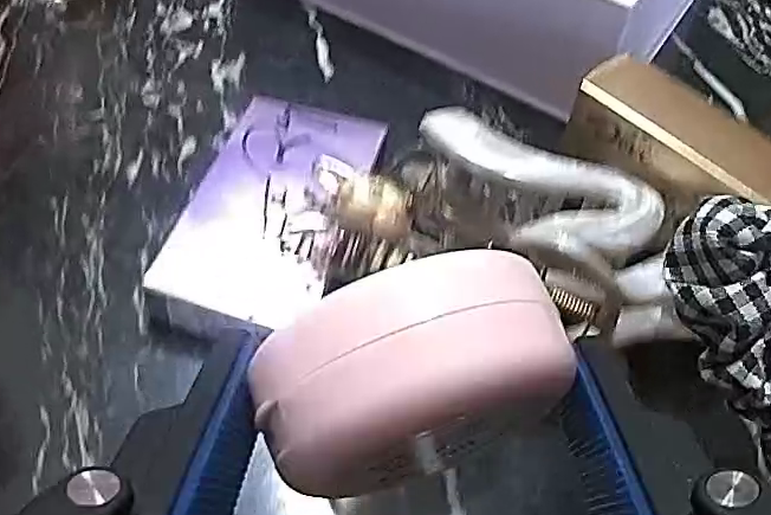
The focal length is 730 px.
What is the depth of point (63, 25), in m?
0.30
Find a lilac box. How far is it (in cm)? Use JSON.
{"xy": [233, 258], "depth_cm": 20.0}
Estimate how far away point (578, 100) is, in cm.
23.2
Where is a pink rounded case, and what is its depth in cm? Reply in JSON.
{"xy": [431, 354], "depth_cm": 9.1}
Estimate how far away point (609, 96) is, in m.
0.23
